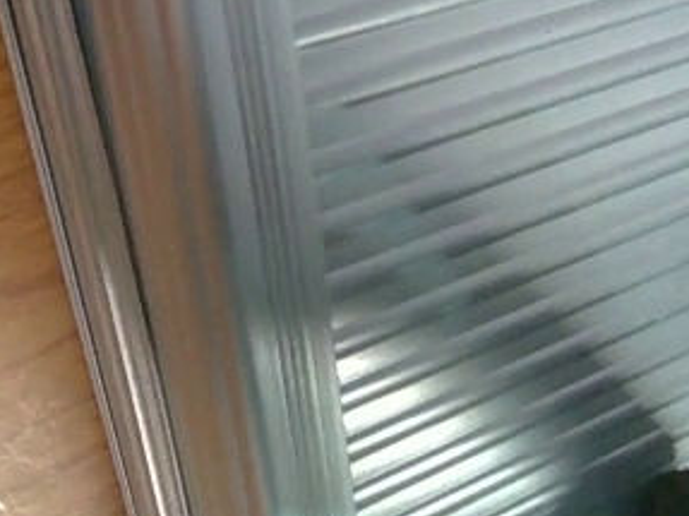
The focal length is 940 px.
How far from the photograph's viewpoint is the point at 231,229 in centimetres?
6.6

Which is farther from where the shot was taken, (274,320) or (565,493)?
(565,493)

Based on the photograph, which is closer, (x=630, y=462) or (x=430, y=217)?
(x=430, y=217)

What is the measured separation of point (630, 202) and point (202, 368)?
40 mm

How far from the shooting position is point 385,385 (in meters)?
0.08

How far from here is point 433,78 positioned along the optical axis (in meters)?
0.07

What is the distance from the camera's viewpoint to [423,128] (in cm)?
7.2

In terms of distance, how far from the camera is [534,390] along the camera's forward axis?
0.283 ft

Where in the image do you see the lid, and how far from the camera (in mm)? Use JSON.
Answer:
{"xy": [596, 90], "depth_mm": 79}

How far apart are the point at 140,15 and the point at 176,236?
0.053ft

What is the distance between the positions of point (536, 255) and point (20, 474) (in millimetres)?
85

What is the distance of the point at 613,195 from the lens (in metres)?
0.08

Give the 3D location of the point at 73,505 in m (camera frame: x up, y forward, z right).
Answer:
(-0.037, 0.137, -0.040)

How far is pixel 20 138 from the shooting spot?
113 mm

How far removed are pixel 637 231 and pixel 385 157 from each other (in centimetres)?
2.7

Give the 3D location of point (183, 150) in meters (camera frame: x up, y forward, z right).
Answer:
(0.007, 0.063, -0.011)

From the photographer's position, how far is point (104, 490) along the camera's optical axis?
0.14 m
